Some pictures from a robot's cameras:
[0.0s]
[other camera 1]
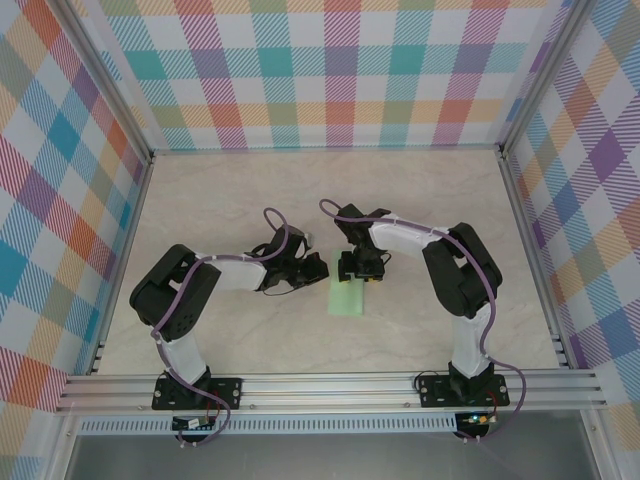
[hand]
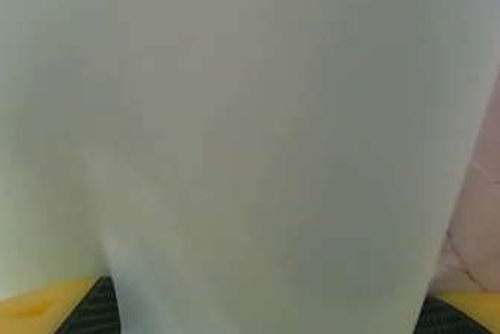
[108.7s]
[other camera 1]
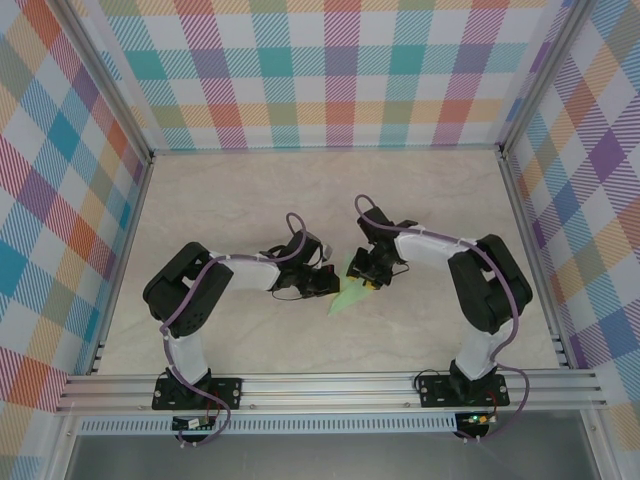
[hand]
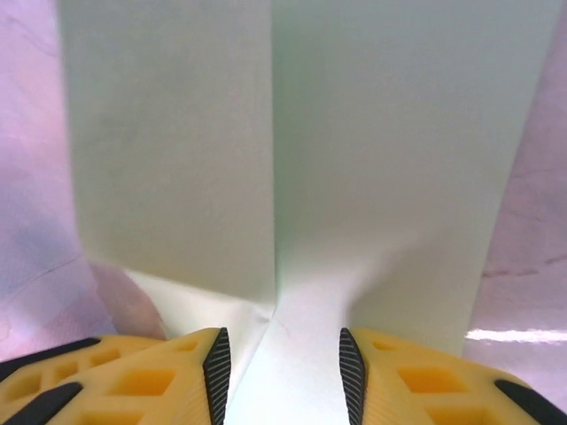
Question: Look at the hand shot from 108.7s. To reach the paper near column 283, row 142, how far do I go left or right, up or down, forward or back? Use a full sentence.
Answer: To touch the paper near column 283, row 142, the robot must shift its gripper 0.001 m left, 0.053 m up and 0.006 m forward.

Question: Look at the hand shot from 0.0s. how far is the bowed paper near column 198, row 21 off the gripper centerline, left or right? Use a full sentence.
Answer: Centering the tool tip on the bowed paper near column 198, row 21 calls for a sideways translation of 0.009 m left.

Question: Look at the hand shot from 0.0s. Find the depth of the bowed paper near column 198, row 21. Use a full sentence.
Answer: Seen from the camera, the bowed paper near column 198, row 21 lies at a depth of 0.063 m.

